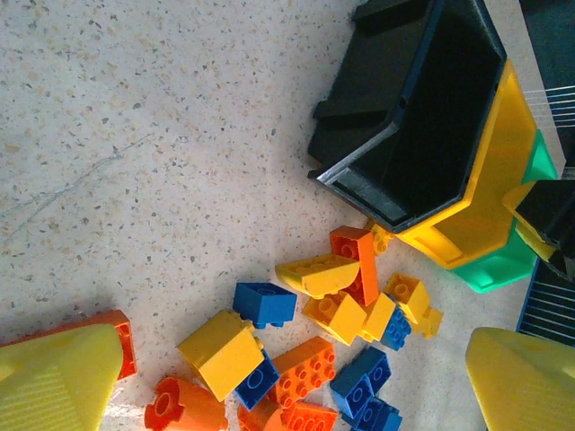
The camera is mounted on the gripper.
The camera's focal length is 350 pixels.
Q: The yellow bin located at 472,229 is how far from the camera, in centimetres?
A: Somewhere near 36.9 centimetres.
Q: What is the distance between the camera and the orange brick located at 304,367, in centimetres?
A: I'd estimate 27.8 centimetres.
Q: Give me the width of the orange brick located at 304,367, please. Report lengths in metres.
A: Close to 0.036 metres.
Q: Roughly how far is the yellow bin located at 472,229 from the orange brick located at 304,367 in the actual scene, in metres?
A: Close to 0.231 metres.
